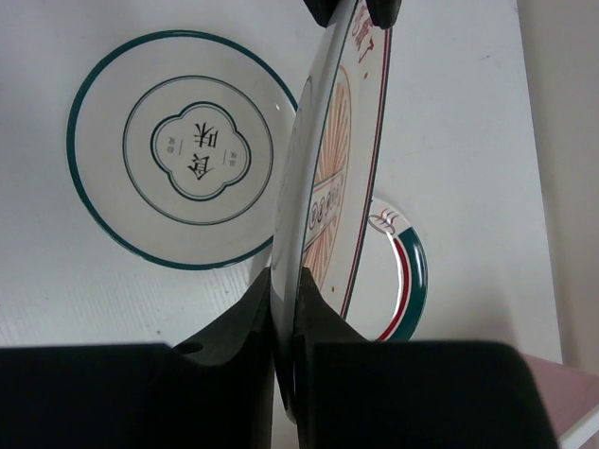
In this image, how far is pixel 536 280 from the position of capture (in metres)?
0.484

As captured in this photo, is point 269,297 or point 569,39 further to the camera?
point 569,39

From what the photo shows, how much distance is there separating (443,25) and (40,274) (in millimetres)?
437

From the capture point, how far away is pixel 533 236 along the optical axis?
0.476 m

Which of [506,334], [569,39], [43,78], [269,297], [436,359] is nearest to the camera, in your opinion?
[436,359]

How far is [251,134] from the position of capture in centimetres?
31.1

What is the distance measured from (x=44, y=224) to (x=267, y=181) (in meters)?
0.166

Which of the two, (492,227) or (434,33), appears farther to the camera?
(492,227)

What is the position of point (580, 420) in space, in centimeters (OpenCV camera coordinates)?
(22.1, 15.4, 28.9)

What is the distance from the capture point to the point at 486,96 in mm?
426

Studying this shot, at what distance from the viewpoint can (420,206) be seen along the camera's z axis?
395 mm

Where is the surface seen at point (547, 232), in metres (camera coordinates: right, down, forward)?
(0.327, 0.010, 0.488)

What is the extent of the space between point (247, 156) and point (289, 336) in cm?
24.7

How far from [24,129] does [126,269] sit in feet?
0.386

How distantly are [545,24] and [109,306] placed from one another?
536 millimetres

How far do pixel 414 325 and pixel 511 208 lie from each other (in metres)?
0.203

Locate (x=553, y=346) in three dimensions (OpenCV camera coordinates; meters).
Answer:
(0.350, 0.169, 0.508)

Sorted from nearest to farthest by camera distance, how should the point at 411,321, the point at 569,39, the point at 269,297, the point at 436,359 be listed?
1. the point at 436,359
2. the point at 269,297
3. the point at 411,321
4. the point at 569,39

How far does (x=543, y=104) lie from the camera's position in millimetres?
453

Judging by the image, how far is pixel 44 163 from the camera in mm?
257

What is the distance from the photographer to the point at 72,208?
265 mm

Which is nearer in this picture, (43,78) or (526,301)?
(43,78)

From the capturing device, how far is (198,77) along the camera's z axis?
11.47 inches
